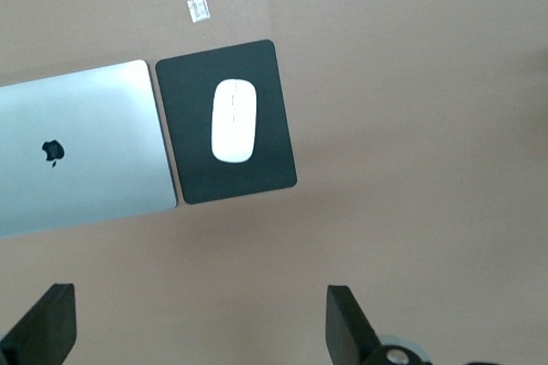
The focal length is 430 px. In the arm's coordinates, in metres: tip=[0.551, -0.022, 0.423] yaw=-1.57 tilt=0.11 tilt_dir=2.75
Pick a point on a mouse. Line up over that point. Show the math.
Mouse: pixel (234, 119)
Where the gripper would land: (234, 120)
Offset right in the picture ≈ 0.001 m
Offset up in the picture ≈ 0.002 m
Picture right, in the arm's axes = (cos(yaw), sin(yaw)) = (cos(-1.57), sin(-1.57)) = (0.001, -1.000)
Picture up, in the arm's axes = (-sin(yaw), cos(yaw)) = (1.000, 0.001)
Move = offset right * picture right + offset up * picture up = 0.001 * (0.001, -1.000) + 0.002 * (1.000, 0.001) = (0.002, -0.001) m
New position = tip + move = (0.551, -0.022) + (0.002, -0.001) = (0.553, -0.023) m
Length of the move = sqrt(0.002^2 + (-0.001)^2) = 0.002 m
Lined up already (within 0.02 m)? 0.002 < 0.02, so yes
